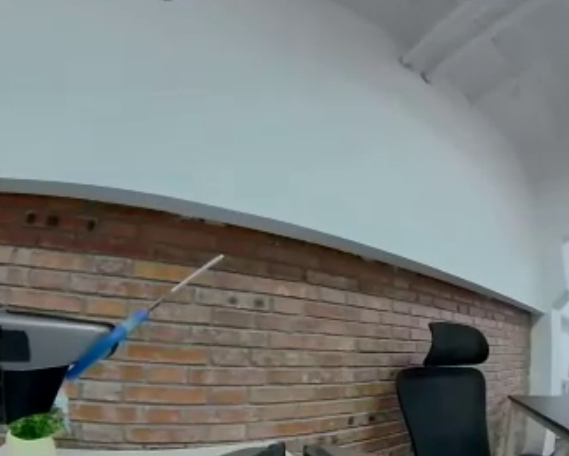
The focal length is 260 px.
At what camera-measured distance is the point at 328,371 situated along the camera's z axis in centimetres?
83.2

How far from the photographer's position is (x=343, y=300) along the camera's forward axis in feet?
3.17

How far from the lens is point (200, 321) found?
0.74m

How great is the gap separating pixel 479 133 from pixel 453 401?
2065mm

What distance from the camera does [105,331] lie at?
0.503 feet

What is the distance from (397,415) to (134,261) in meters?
1.17

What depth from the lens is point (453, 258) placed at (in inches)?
45.43

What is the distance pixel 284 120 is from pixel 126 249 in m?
0.69

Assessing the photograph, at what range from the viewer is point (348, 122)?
115.3cm

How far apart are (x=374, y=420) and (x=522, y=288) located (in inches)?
62.90

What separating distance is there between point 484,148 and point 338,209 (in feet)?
5.80

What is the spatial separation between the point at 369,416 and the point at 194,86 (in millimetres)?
1379

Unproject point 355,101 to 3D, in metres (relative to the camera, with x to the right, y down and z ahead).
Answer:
(0.320, -0.601, 1.244)

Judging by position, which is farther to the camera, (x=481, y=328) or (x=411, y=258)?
(x=481, y=328)

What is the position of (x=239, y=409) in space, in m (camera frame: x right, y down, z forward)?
(-0.148, 0.544, 0.671)

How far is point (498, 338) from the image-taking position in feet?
4.62

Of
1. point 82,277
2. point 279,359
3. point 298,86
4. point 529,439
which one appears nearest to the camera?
point 82,277

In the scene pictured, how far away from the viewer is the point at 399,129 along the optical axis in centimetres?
132.1

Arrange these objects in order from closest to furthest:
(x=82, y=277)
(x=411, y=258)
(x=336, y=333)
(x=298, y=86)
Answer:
1. (x=82, y=277)
2. (x=336, y=333)
3. (x=411, y=258)
4. (x=298, y=86)

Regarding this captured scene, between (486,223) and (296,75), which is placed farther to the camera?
(486,223)

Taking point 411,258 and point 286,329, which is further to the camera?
point 411,258

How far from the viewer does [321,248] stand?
100.8cm

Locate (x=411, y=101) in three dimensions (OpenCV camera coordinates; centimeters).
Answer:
(72.5, -78.4, 151.7)
